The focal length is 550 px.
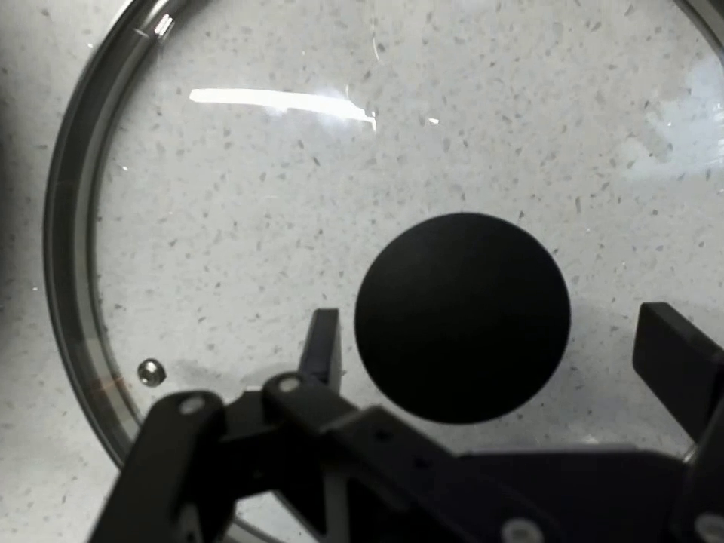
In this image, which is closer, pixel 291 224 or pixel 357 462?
pixel 357 462

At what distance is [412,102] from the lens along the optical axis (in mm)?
198

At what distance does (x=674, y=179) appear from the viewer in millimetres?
202

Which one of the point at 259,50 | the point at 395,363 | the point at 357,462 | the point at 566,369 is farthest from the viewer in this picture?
the point at 566,369

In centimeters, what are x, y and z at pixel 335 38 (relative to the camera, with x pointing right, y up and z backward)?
(-0.9, 8.3, -19.5)

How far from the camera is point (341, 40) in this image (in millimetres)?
195

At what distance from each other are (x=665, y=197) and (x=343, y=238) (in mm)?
123

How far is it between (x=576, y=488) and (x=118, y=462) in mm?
194

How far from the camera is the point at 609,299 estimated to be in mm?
212

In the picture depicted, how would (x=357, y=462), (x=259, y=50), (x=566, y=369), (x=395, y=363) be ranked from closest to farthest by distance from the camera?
(x=357, y=462) → (x=395, y=363) → (x=259, y=50) → (x=566, y=369)

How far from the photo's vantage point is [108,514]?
0.081 m

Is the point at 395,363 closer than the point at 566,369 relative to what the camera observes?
Yes

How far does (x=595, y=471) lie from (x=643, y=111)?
0.158 metres

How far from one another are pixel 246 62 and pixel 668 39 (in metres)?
0.151

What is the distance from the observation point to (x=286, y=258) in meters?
0.211

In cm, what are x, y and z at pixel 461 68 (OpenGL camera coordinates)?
(3.6, 7.3, -19.6)

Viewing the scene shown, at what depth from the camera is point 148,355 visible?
0.219 meters

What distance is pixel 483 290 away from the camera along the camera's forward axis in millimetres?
142

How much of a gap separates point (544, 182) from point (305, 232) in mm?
92

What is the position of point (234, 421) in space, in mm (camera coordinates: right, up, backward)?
(-25, -30, -111)

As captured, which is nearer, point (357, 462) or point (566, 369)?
point (357, 462)

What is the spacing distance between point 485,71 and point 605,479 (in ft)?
0.501

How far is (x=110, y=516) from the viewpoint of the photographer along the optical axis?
8.0cm
